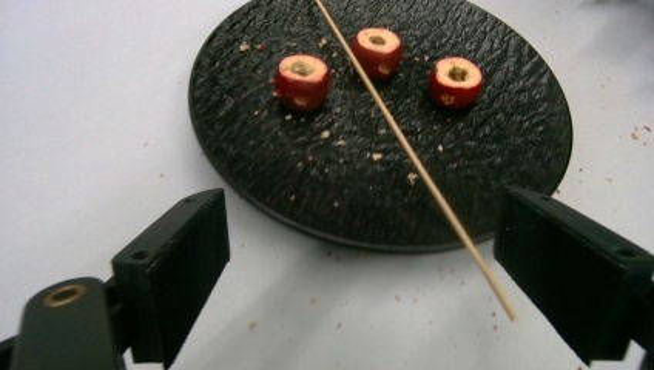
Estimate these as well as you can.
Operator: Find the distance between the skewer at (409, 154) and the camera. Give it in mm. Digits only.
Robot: 174
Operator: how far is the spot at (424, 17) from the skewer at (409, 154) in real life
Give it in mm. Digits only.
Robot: 119
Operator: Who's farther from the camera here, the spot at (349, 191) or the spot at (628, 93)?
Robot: spot at (628, 93)
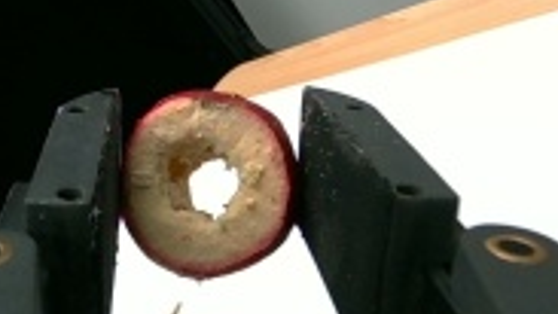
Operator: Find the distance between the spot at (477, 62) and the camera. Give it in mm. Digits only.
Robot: 372
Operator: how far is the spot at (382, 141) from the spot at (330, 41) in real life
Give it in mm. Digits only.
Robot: 482
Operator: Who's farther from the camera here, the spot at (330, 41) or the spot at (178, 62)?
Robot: spot at (178, 62)
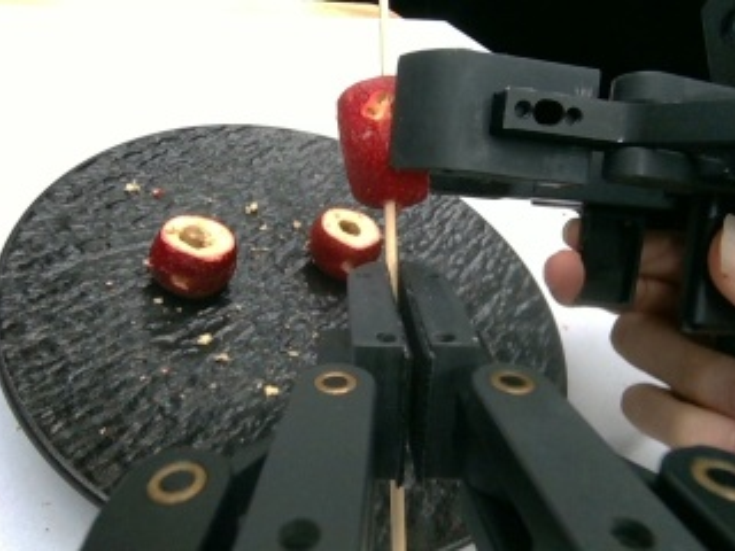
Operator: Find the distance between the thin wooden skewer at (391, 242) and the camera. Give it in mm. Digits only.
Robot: 114
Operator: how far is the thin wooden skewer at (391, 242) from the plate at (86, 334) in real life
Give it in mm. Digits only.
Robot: 103
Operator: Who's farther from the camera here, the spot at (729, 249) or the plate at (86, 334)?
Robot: plate at (86, 334)
